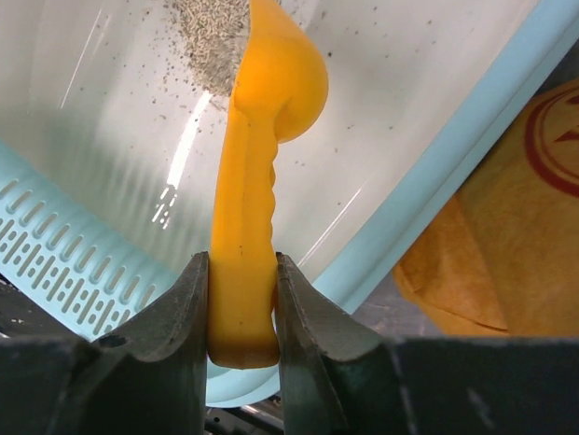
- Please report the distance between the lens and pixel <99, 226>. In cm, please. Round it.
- About 29 centimetres.
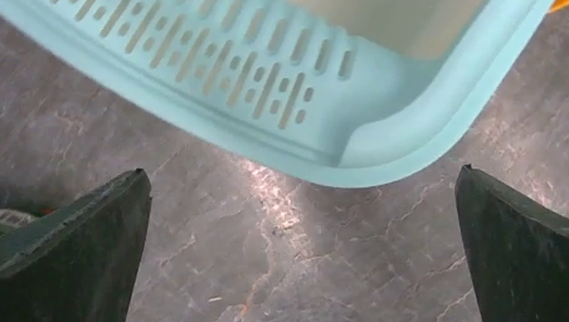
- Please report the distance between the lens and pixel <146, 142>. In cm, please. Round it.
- About 40 centimetres.
